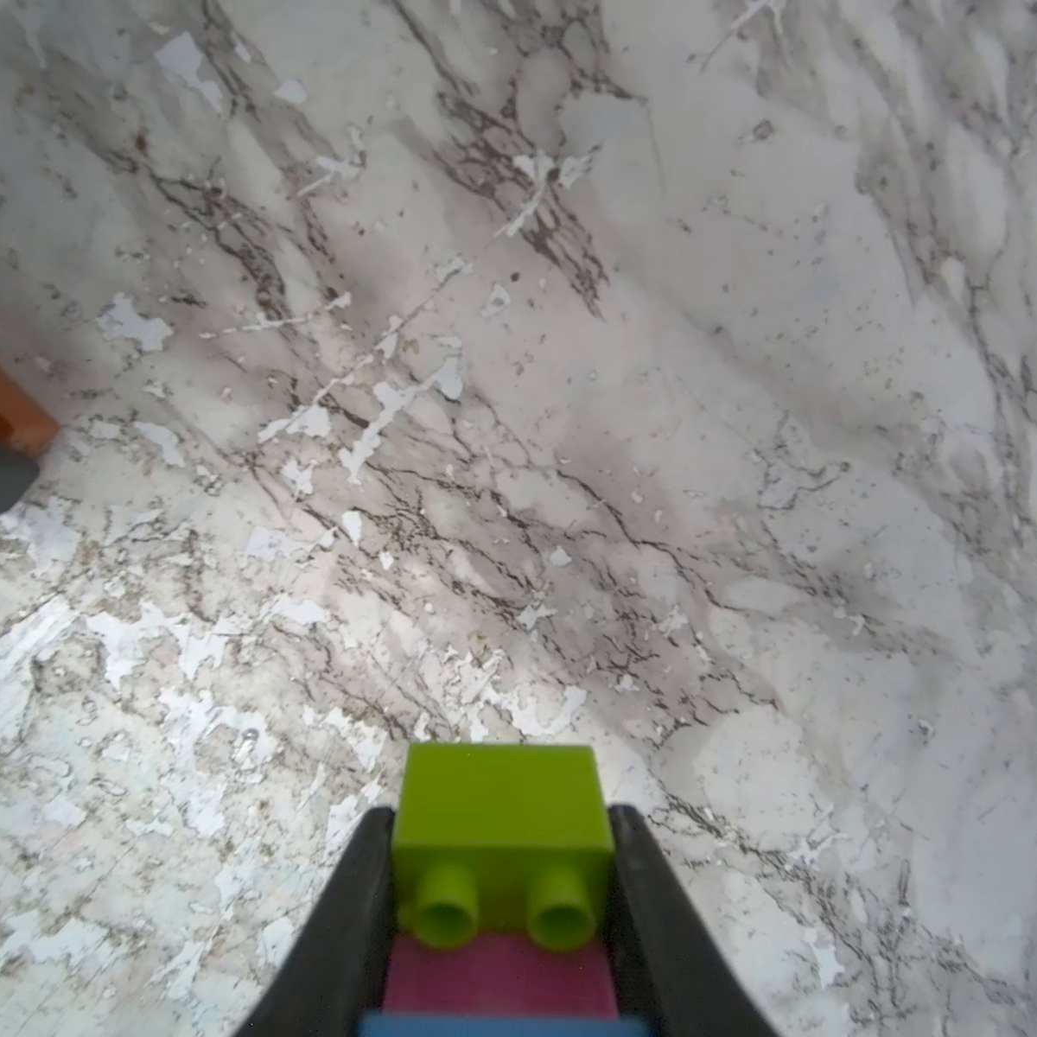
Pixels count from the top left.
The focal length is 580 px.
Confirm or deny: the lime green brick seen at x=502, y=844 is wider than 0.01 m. Yes.
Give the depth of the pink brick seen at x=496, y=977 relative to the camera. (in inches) I'd say 3.1 in.
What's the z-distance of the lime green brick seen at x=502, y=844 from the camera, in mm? Close to 79 mm.
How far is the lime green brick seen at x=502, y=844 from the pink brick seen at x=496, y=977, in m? ~0.016 m
